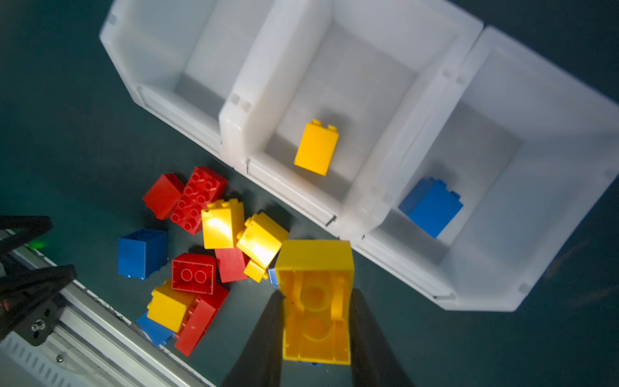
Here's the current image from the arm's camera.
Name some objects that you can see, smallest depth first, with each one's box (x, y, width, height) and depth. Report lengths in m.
1. blue toy brick: [399, 178, 64, 60]; 0.198 m
2. white plastic bin: [342, 28, 277, 283]; 0.205 m
3. white plastic bin: [220, 0, 262, 236]; 0.224 m
4. red toy brick: [183, 167, 45, 42]; 0.229 m
5. white plastic bin: [100, 0, 174, 158]; 0.230 m
6. blue toy brick: [118, 229, 49, 51]; 0.232 m
7. red toy brick: [175, 283, 54, 74]; 0.232 m
8. red toy brick: [170, 195, 32, 40]; 0.238 m
9. red toy brick: [172, 253, 44, 41]; 0.240 m
10. red toy brick: [215, 248, 35, 35]; 0.240 m
11. red toy brick: [143, 174, 41, 46]; 0.240 m
12. blue toy brick: [137, 312, 38, 34]; 0.254 m

